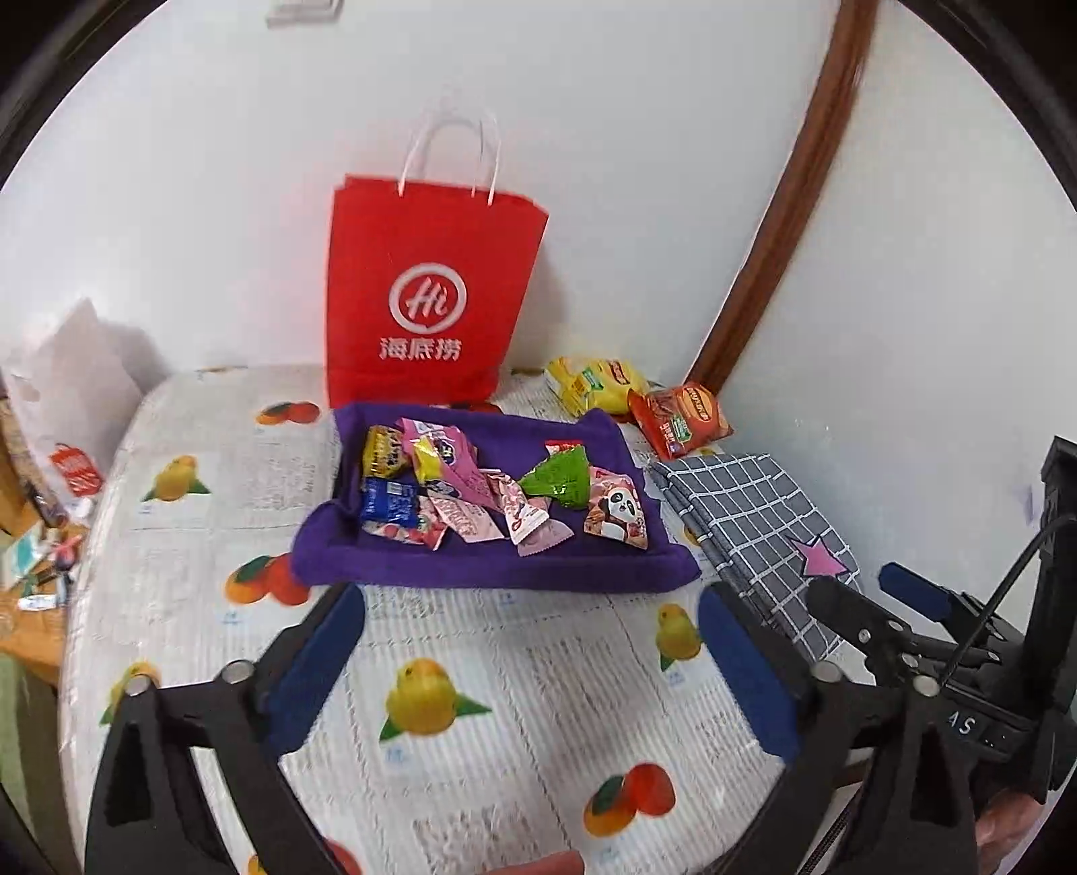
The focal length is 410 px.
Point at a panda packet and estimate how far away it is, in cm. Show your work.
Pixel: (616, 515)
Endpoints: (615, 540), (621, 475)
Size in the image = √((621 − 615)² + (540 − 475)²) = 65 px
Actual size ≈ 6.6 cm
Depth = focal length × actual size / size in the image = 410 × 6.6 / 65 = 41.6 cm
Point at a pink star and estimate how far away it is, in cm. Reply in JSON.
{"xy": [820, 558], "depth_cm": 45.9}
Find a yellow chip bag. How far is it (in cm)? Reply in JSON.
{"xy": [593, 386], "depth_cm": 57.8}
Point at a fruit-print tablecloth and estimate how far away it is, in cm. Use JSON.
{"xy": [472, 674], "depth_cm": 28.9}
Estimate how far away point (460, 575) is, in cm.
33.4
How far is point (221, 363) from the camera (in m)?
0.462
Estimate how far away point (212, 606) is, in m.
0.252
